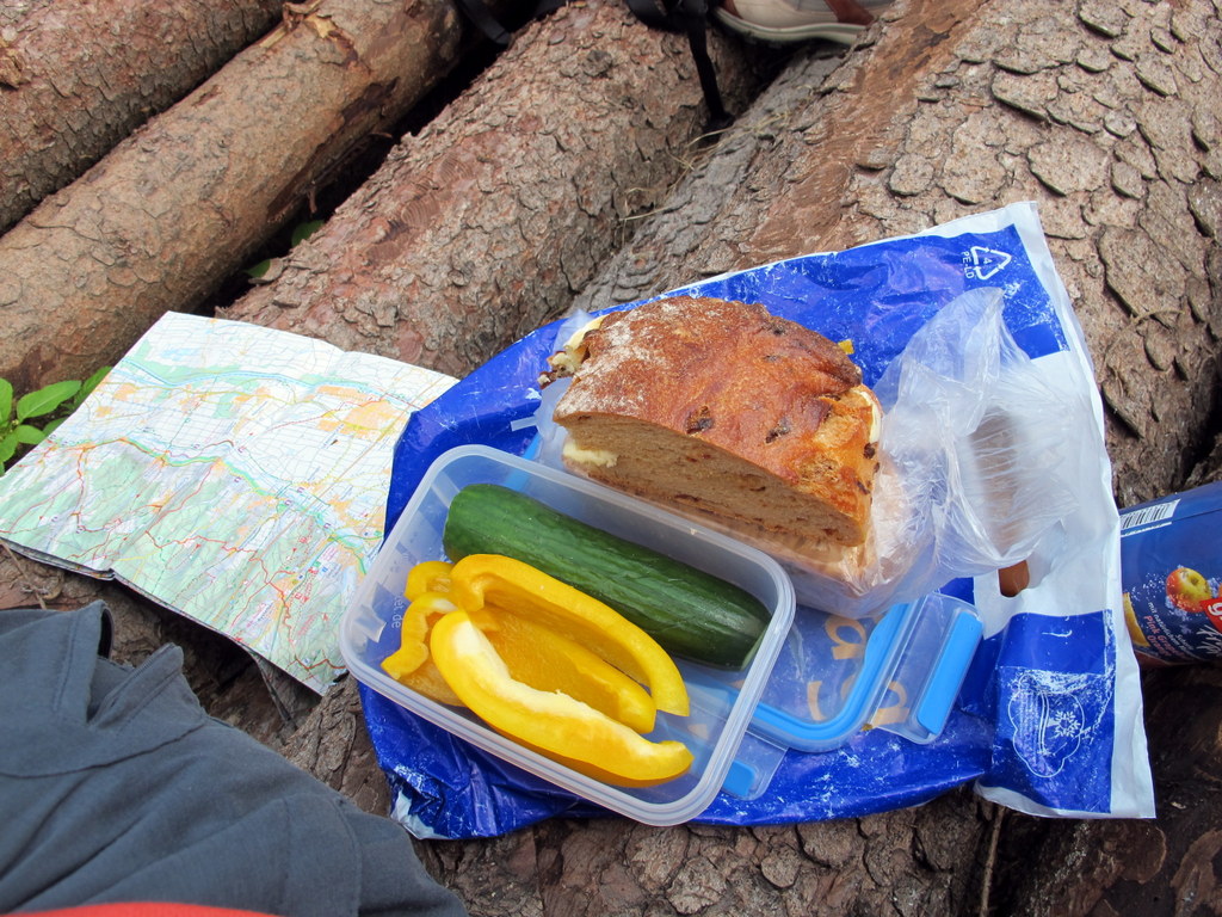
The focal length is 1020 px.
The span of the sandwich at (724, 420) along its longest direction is 149 mm.
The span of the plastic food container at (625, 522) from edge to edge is 134 mm.
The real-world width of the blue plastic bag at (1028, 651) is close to 342 mm.
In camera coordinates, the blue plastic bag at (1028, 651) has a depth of 451 mm.
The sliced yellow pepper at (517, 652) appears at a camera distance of 453 mm.
